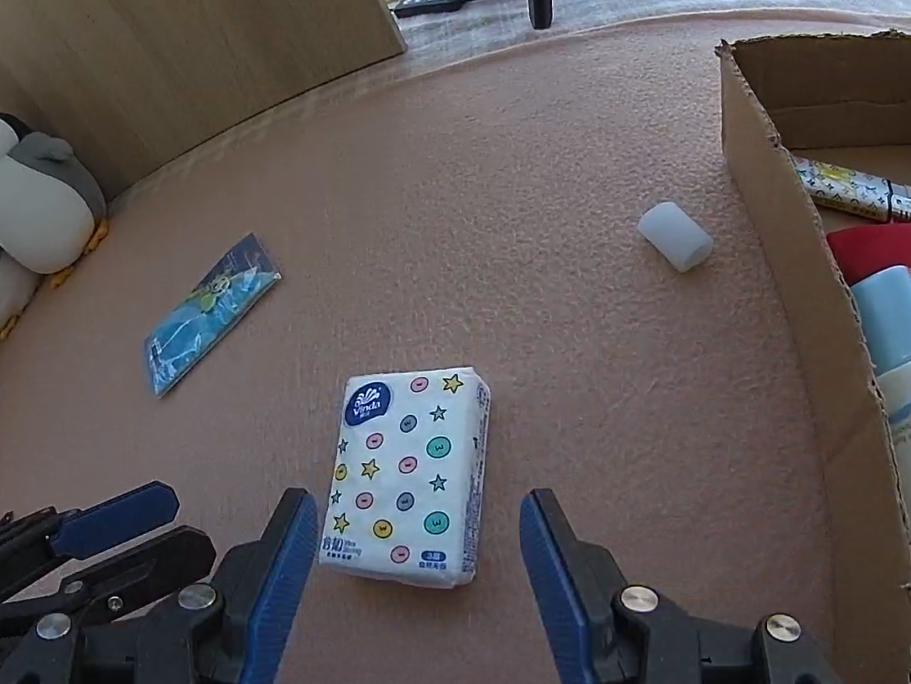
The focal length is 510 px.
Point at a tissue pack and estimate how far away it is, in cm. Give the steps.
Location: (410, 479)
Edges: (394, 582), (419, 370)
Apparent span = sqrt((419 - 394)**2 + (582 - 370)**2) = 213 px
True span ~ 7.5 cm
Depth = focal length * true span / apparent span = 510 * 7.5 / 213 = 18.0 cm
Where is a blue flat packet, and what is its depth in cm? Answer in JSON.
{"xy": [212, 312], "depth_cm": 29.2}
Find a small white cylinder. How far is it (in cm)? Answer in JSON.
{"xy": [674, 235], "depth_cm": 18.2}
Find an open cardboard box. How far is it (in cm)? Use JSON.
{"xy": [815, 327], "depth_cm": 12.4}
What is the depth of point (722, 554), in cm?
13.9
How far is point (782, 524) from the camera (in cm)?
13.2
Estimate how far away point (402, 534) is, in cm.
16.1
